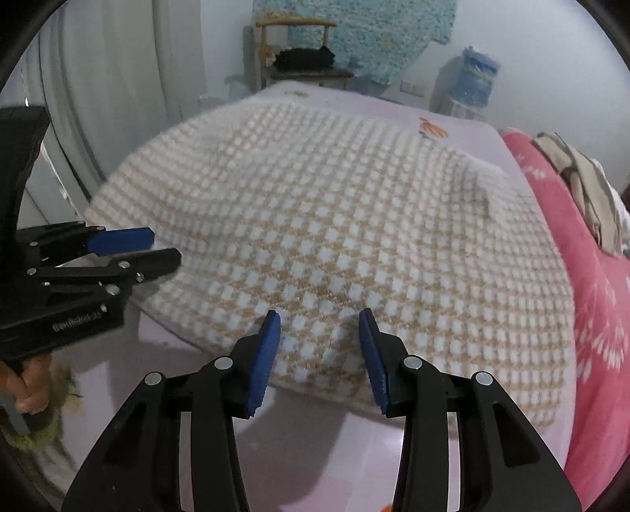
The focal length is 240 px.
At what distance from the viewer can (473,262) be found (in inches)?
6.33

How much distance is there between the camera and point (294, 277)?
146mm

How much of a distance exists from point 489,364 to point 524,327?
1.83 inches

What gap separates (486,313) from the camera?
137 millimetres

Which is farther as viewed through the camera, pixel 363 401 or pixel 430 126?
pixel 430 126

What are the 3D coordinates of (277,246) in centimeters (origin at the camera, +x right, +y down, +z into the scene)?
(-2.8, -0.8, 15.3)

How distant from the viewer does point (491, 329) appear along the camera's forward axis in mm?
131

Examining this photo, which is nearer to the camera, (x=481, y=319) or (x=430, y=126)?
(x=481, y=319)

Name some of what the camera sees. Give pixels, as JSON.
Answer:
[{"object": "pink blanket", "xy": [582, 275]}]

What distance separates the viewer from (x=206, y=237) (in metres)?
0.164

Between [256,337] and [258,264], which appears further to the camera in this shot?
[258,264]

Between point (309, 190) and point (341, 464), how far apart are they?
0.191 m

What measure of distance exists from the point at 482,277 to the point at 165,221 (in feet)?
0.838

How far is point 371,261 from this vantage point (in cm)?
15.2

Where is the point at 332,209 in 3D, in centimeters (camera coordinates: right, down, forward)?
(0.9, -3.5, 17.1)

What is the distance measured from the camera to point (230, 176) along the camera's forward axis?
0.196 metres

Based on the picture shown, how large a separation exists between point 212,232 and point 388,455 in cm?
19.4

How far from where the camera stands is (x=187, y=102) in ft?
3.830
